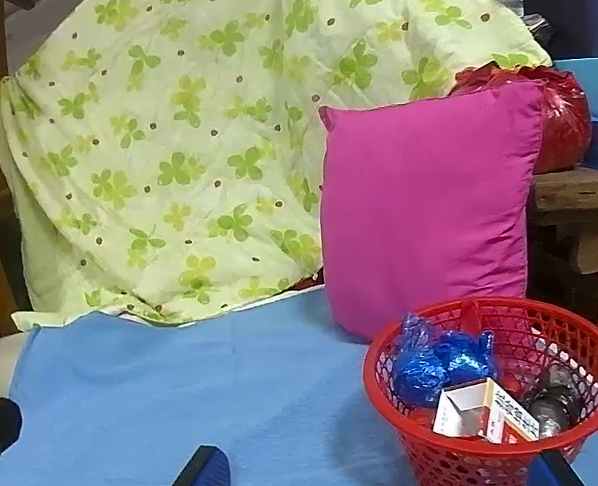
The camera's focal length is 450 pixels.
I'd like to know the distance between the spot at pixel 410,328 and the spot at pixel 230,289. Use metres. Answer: 0.714 m
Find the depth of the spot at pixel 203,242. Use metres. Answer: 1.153 m
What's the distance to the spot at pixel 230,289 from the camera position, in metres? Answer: 1.087 m
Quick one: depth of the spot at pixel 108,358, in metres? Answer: 0.817 m
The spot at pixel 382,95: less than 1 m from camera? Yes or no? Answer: Yes
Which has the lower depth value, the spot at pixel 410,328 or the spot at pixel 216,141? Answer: The spot at pixel 410,328
